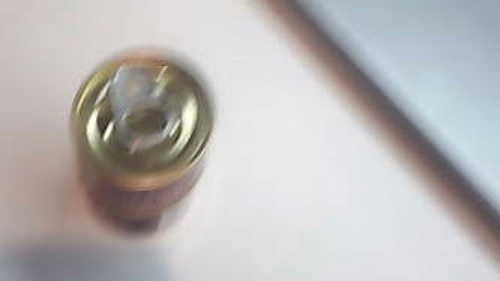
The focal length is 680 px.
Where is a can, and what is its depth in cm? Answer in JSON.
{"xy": [143, 105], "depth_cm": 26.1}
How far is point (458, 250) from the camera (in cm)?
33.3
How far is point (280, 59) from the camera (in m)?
0.36
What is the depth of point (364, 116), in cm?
35.6
